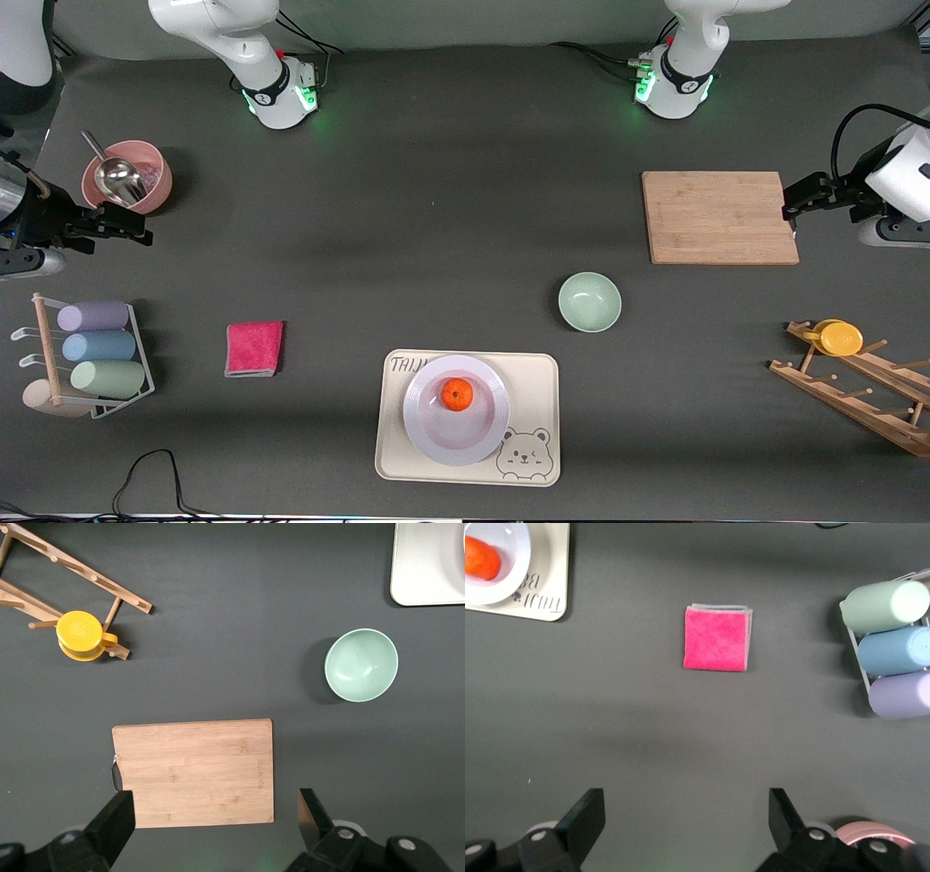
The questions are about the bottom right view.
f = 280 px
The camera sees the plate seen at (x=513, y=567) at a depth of 548 millimetres.
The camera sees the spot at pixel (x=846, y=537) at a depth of 491 millimetres.
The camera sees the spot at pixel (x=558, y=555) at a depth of 536 millimetres.
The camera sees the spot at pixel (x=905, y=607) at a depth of 367 millimetres.
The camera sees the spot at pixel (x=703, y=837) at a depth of 628 millimetres.
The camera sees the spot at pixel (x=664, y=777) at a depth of 608 millimetres.
